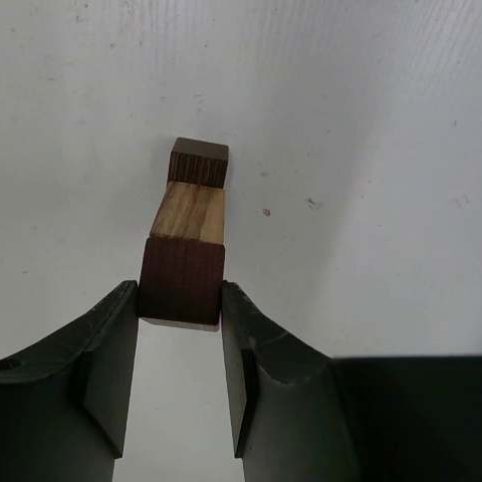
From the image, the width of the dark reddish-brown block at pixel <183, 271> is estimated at twenty-nine millimetres.
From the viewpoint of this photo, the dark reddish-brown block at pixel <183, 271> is one hundred forty-one millimetres away.
